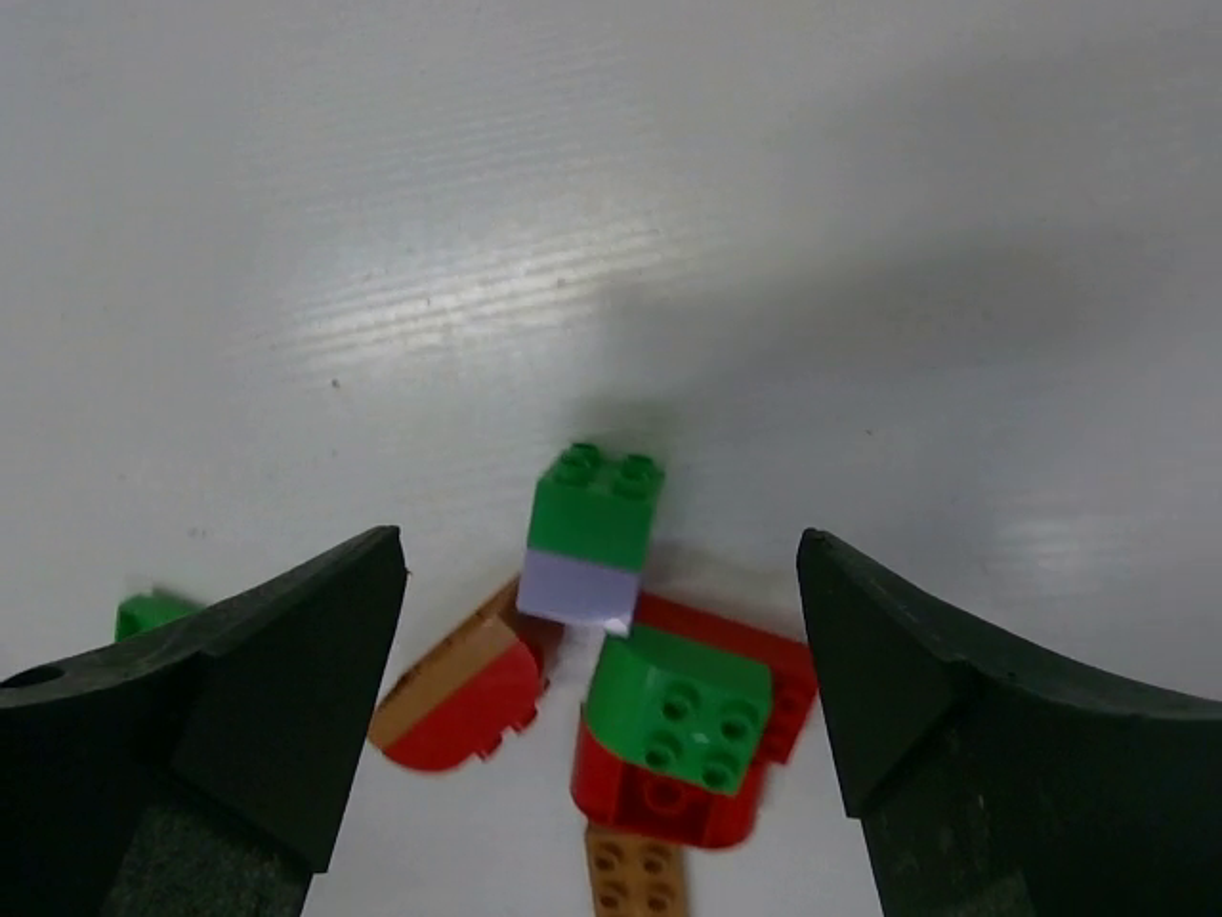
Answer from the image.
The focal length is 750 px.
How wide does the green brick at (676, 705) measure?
5 centimeters wide.
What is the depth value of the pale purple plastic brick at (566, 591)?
It's about 20 centimeters away.
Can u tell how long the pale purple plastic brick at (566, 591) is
3 centimeters, roughly.
